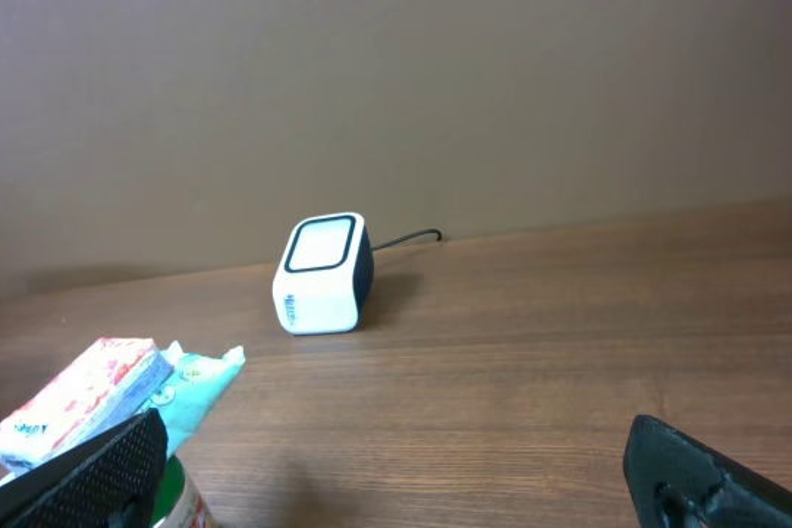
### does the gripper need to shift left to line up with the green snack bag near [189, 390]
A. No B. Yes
B. Yes

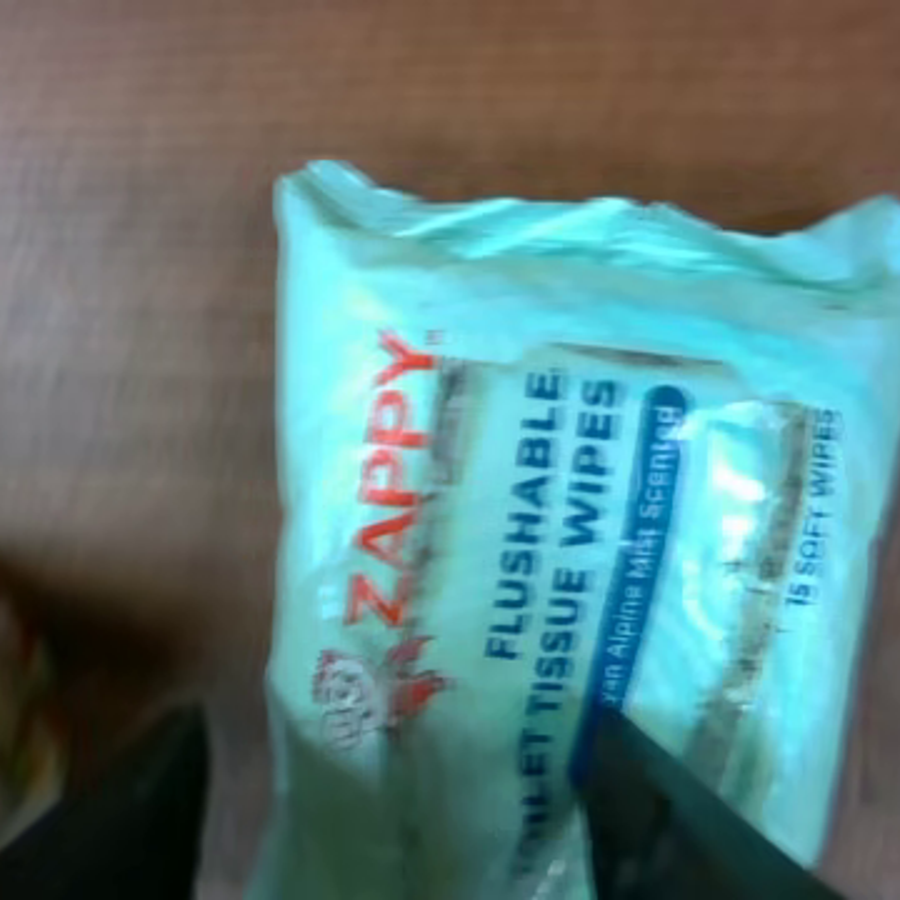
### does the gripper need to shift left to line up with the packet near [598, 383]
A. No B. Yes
A. No

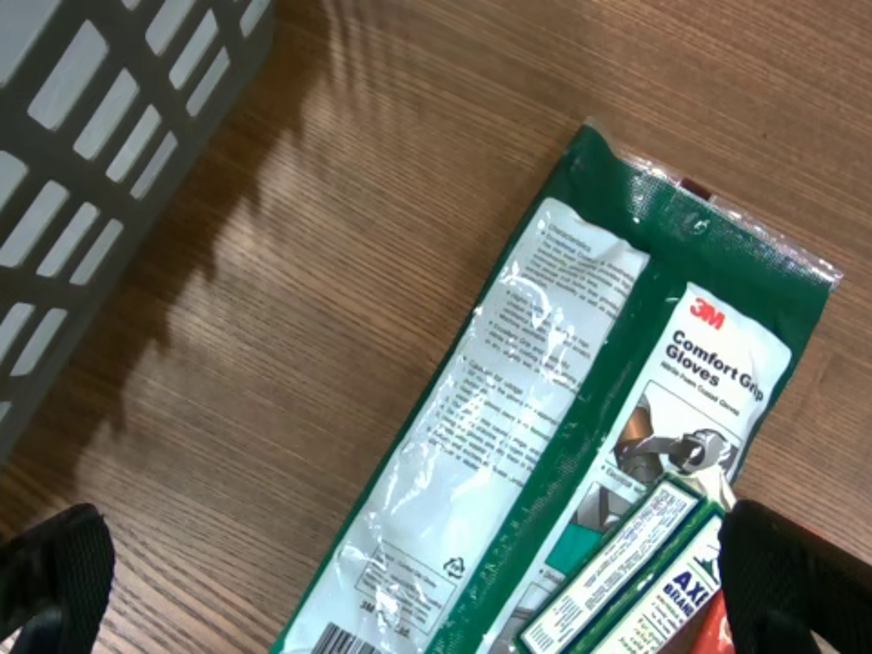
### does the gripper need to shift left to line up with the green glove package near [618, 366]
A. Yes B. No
B. No

